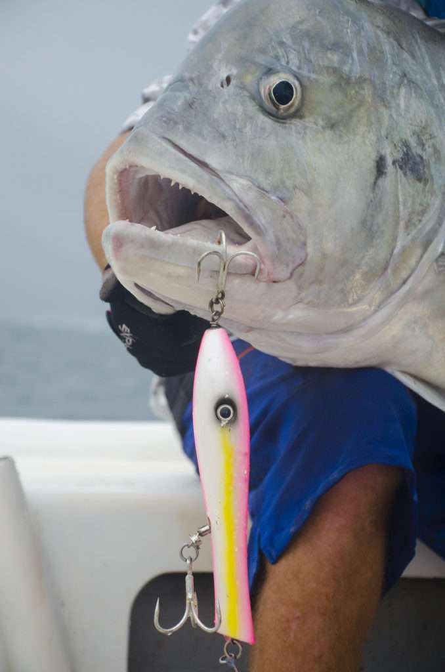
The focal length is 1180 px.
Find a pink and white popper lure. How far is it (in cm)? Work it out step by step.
Pixel: (222, 476)
Edges: (222, 231), (222, 661)
Apparent span = 661 − 231 = 430 px
True span ≈ 25.3 cm
Distance from the camera = focal length × true span / apparent span = 1180 × 25.3 / 430 = 69.4 cm
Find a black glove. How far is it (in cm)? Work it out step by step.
Pixel: (152, 332)
Edges: (100, 293), (195, 363)
Apparent span = √((195 − 100)² + (363 − 293)²) = 118 px
True span ≈ 9.0 cm
Distance from the camera = focal length × true span / apparent span = 1180 × 9.0 / 118 = 90.0 cm
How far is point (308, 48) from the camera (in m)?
0.763
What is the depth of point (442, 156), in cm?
79.3
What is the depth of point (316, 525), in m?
0.858
